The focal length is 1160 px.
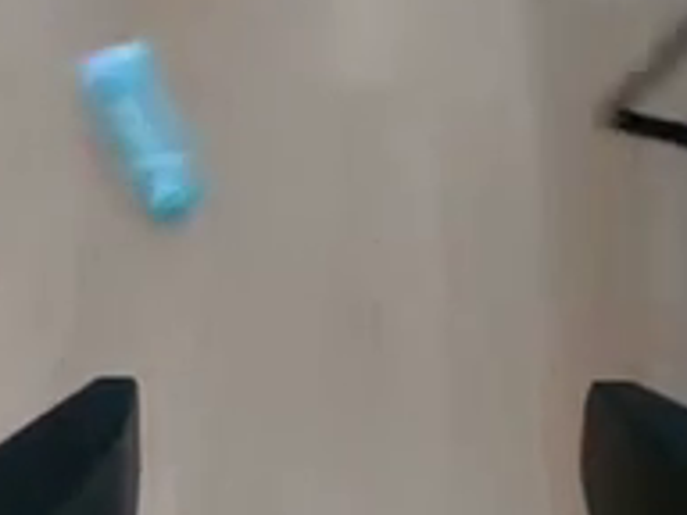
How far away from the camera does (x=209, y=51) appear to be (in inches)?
18.56

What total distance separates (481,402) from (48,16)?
0.226m

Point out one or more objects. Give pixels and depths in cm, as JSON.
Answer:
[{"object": "bottle", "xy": [141, 126], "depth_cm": 43.3}]

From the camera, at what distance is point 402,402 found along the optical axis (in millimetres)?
435

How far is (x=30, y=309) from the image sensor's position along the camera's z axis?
15.65 inches

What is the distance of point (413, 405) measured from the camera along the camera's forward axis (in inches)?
17.15

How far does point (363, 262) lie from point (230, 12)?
4.77 inches

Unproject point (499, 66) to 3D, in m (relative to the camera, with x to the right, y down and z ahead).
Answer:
(0.068, -0.085, 0.524)

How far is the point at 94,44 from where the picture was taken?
45.2 cm

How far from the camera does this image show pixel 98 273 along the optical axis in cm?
41.2

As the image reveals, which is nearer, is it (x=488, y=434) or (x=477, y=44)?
(x=488, y=434)

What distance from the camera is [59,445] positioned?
0.298ft

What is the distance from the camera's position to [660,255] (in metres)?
0.509

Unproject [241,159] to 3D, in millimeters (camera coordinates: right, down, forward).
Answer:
(-41, -39, 455)

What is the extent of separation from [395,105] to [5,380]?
0.204 metres

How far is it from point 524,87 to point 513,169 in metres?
0.045
